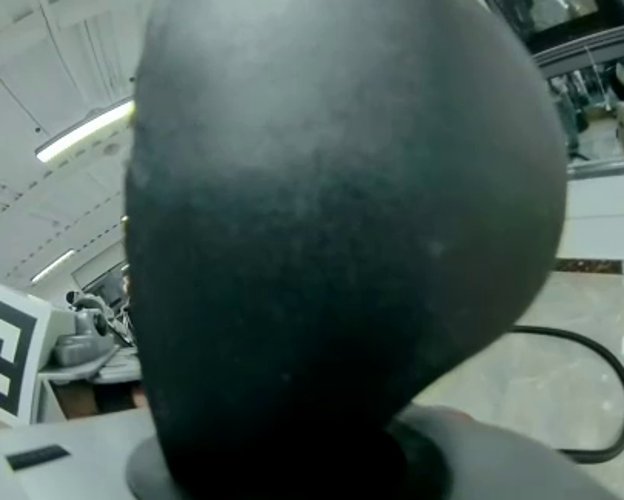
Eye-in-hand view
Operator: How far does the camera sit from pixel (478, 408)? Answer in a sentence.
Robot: It's about 68.8 centimetres away.
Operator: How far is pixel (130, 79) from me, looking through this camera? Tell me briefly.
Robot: Approximately 161.1 centimetres.
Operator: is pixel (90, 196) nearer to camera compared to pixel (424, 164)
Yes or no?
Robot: no
